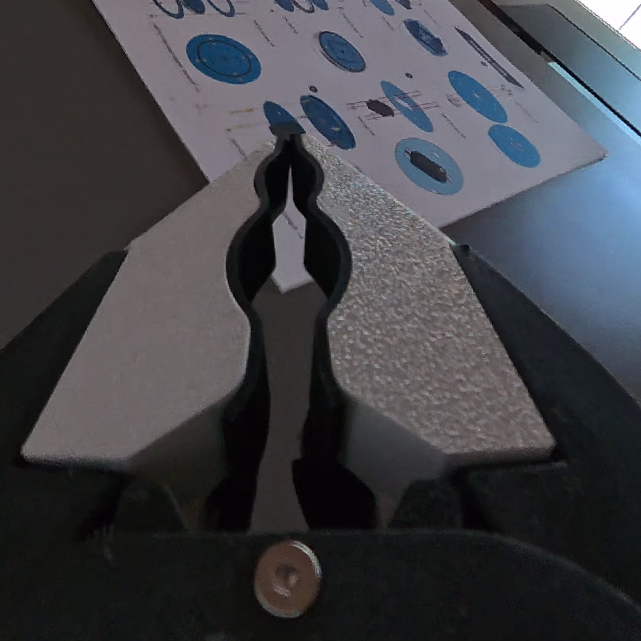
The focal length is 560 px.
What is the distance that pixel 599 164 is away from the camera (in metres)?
0.358

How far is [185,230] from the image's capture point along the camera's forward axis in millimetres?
98

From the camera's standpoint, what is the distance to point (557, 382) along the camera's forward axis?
78mm

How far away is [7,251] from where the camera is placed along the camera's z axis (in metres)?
0.172

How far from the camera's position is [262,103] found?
0.256 meters

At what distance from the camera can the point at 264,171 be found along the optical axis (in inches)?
4.46
